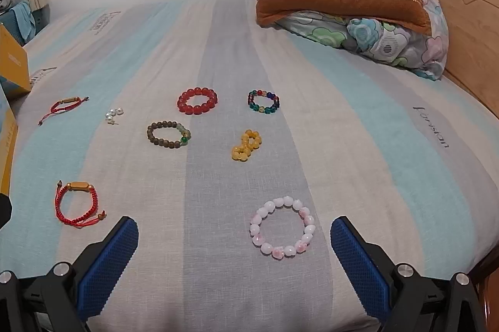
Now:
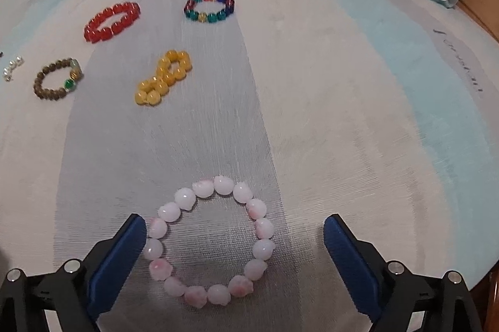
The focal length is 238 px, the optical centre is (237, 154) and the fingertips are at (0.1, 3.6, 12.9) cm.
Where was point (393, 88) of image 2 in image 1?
[376, 153]
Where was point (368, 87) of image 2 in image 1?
[360, 154]
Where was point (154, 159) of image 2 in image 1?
[248, 187]
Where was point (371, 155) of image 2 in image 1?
[361, 190]
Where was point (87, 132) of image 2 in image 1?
[203, 171]
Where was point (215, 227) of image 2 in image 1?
[284, 221]
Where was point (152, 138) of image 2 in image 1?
[246, 177]
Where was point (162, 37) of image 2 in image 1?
[238, 119]
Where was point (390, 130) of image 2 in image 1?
[373, 177]
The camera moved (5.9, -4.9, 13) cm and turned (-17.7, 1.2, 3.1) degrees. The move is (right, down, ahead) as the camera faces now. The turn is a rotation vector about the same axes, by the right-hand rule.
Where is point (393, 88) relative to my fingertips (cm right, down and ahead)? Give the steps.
Same point in image 1: (376, 153)
Lens distortion: too large to triangulate
Depth by eye: about 18.3 cm
Right of the camera: about 14.6 cm
Down from the camera: about -6.2 cm
Offset = (right, down, depth) - fingertips = (14.6, -6.2, 18.3) - (0.1, 3.6, 12.9) = (14.5, -9.8, 5.4) cm
Between the fingers? no
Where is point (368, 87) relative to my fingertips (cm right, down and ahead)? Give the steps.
Same point in image 1: (360, 154)
Lens distortion: too large to triangulate
Depth by eye: about 18.1 cm
Right of the camera: about 11.5 cm
Down from the camera: about -5.9 cm
Offset = (right, down, depth) - fingertips = (11.5, -5.9, 18.1) - (0.1, 3.6, 12.9) = (11.4, -9.5, 5.2) cm
Between the fingers? no
